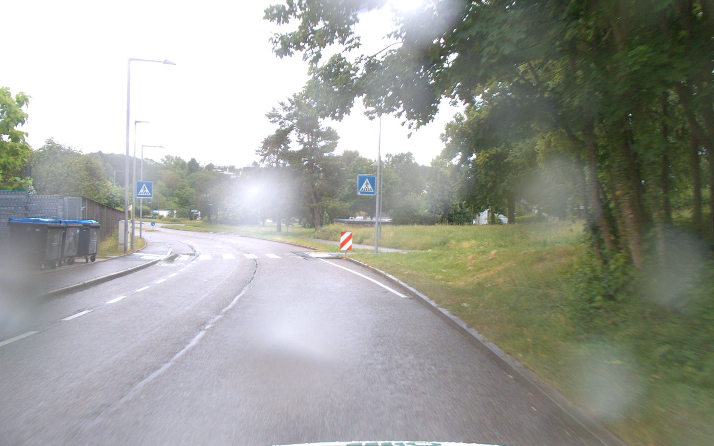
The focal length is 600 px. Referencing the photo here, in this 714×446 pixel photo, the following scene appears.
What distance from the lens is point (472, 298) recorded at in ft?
35.6

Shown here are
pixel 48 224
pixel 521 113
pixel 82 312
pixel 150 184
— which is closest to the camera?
pixel 521 113

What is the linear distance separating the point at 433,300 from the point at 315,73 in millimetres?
5000

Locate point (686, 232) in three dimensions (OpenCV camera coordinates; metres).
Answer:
(5.51, 0.21, 10.21)

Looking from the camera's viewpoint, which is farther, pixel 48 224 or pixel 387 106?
pixel 48 224

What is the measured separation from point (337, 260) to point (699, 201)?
17.0m

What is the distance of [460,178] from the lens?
1926 inches

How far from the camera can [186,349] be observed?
23.3ft

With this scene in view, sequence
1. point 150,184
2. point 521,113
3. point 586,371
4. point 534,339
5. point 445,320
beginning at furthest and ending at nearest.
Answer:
1. point 150,184
2. point 445,320
3. point 521,113
4. point 534,339
5. point 586,371

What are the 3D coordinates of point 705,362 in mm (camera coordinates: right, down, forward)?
(3141, 1253, 5511)

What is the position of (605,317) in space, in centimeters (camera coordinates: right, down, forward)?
(322, 124, 797)

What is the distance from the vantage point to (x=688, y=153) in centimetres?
1056

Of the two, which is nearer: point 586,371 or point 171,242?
point 586,371

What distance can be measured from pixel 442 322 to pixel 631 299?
2672mm

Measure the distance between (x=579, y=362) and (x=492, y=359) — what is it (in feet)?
3.56

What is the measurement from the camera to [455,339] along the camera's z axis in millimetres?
7812

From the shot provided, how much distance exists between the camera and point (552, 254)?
15.4m

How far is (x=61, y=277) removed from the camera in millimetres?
15298

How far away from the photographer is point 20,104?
2172 centimetres

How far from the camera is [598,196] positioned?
32.5 ft

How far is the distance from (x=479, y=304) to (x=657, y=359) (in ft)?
12.6

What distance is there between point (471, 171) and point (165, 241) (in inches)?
1102

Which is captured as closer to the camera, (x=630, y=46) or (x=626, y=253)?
(x=630, y=46)
